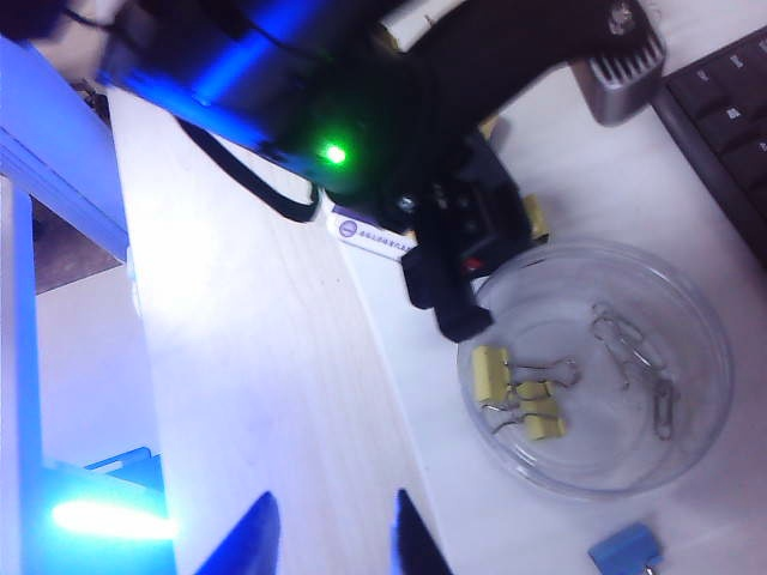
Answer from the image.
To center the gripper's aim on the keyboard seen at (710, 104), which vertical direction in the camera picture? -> up
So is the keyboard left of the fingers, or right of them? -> right
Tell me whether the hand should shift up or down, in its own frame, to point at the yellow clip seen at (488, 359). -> down
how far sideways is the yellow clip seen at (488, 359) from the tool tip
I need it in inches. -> right: 2.1 inches
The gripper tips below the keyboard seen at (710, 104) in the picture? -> yes
